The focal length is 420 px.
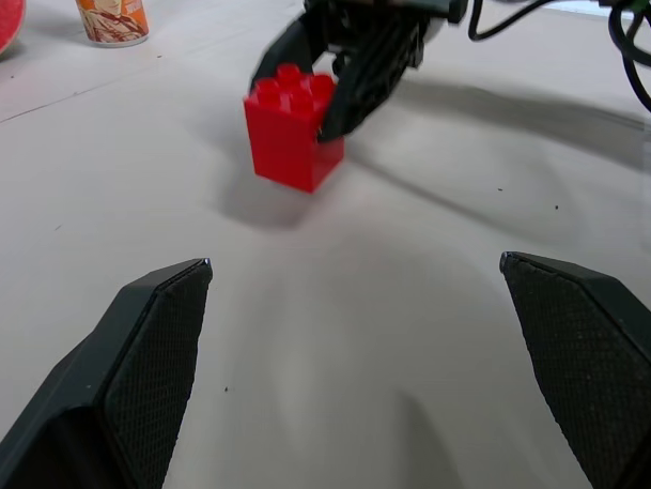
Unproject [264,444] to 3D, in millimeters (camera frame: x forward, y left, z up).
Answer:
(121, 18, -58)

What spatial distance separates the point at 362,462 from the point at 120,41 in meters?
0.382

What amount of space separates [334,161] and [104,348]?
15.4cm

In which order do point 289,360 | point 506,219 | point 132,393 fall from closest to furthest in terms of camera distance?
point 132,393, point 289,360, point 506,219

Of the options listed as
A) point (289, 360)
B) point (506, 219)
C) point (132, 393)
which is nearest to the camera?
point (132, 393)

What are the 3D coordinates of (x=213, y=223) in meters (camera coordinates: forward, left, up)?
(0.195, 0.052, 0.010)

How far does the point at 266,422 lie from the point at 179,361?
5.6 cm

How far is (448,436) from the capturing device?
12.5 centimetres

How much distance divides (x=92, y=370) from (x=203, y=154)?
0.633ft

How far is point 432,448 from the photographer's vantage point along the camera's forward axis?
12.2cm

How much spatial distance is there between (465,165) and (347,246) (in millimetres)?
97

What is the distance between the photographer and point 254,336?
149 millimetres

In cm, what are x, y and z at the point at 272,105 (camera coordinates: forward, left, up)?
(16.7, 2.1, 5.5)

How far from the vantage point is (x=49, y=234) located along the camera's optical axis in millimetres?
185

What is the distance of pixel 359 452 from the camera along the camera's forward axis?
0.121 meters

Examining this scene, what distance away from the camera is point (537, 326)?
8.7 centimetres

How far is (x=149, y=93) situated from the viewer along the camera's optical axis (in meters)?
0.298

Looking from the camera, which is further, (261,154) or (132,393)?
(261,154)

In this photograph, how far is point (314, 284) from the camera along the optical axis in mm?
169

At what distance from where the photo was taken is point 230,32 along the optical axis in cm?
40.0

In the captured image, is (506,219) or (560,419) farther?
(506,219)

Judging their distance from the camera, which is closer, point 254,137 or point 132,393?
point 132,393

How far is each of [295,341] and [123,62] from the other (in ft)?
1.000
